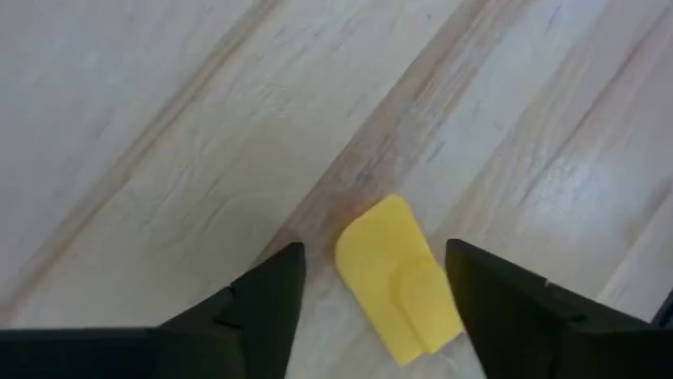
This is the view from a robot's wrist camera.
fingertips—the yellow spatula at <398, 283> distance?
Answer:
roughly 13 millimeters
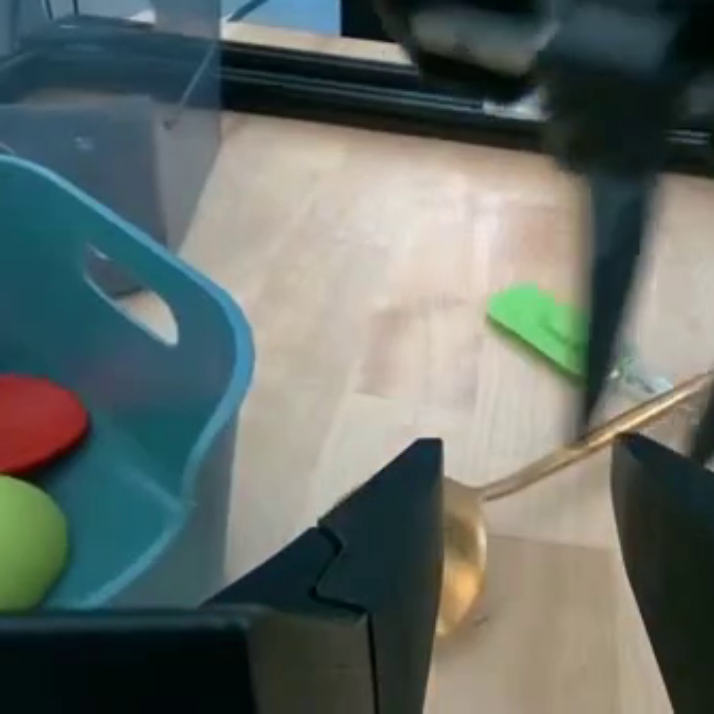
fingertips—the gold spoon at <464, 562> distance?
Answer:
roughly 89 millimeters
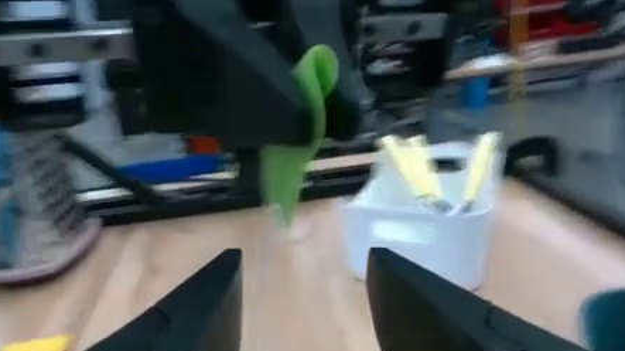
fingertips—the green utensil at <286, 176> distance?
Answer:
roughly 26 millimeters
